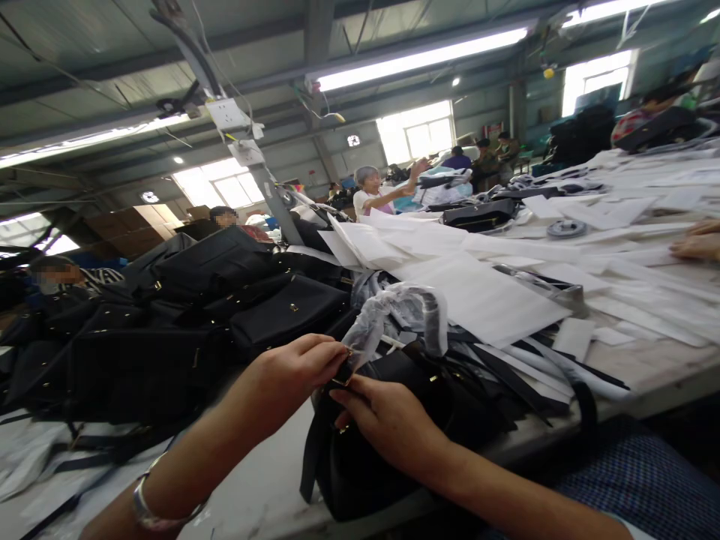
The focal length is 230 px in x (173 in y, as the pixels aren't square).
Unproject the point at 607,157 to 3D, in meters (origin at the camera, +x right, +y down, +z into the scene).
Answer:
(1.681, -1.018, 1.735)

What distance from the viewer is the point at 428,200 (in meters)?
2.038

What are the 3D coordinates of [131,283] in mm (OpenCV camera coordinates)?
(-800, 63, 749)

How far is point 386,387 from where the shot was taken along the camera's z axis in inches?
9.53

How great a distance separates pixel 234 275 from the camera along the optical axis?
616mm

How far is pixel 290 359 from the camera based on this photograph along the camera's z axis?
7.73 inches

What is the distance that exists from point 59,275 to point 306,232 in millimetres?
2476

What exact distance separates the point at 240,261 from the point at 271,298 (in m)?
0.178

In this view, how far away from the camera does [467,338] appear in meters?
0.519

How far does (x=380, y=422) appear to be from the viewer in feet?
0.724

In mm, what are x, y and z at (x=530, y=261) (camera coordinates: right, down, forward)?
(460, -32, 673)

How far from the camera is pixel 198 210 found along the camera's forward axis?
252.20 inches

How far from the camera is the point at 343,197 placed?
4546 mm

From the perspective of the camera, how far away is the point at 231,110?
654mm

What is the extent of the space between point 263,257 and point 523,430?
71.8cm
